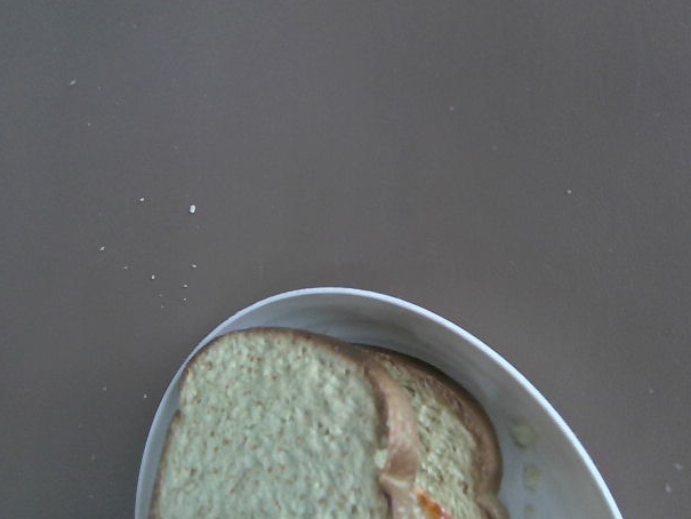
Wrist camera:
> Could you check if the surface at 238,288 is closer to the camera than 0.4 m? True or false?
true
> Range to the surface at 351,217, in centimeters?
22.2 cm
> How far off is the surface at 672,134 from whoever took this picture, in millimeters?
163 mm
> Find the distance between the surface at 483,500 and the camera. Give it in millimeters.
166 mm
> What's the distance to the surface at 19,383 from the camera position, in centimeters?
34.3 cm
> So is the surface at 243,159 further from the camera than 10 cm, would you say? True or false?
true
